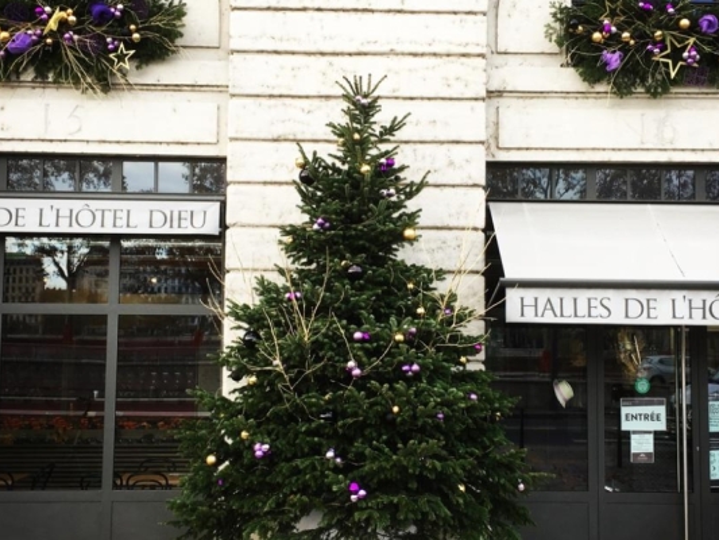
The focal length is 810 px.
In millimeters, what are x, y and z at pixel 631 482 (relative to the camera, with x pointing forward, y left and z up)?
(7216, -2464, -1922)

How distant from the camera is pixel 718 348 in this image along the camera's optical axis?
7.29 metres

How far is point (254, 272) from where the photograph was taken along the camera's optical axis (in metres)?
6.90

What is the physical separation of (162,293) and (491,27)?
152 inches

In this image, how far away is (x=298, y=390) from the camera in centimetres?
540

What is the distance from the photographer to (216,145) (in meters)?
7.21

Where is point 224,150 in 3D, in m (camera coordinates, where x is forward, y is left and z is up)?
(7.20, 1.20, 1.06)

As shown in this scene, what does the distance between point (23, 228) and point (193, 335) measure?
5.58 ft

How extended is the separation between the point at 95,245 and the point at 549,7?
4676mm

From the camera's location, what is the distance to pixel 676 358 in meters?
7.28

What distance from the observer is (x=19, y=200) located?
275 inches

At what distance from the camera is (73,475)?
719 cm

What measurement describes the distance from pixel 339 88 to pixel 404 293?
226 cm

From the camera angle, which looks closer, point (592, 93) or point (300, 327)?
point (300, 327)

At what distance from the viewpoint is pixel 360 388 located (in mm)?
5342

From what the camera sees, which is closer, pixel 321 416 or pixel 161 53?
pixel 321 416

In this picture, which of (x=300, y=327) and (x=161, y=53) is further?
(x=161, y=53)

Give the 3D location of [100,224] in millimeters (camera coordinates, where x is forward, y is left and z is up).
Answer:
(6967, 2219, 387)

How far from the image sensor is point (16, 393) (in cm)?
726

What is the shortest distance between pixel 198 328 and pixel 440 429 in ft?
9.49

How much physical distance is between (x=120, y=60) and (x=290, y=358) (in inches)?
133
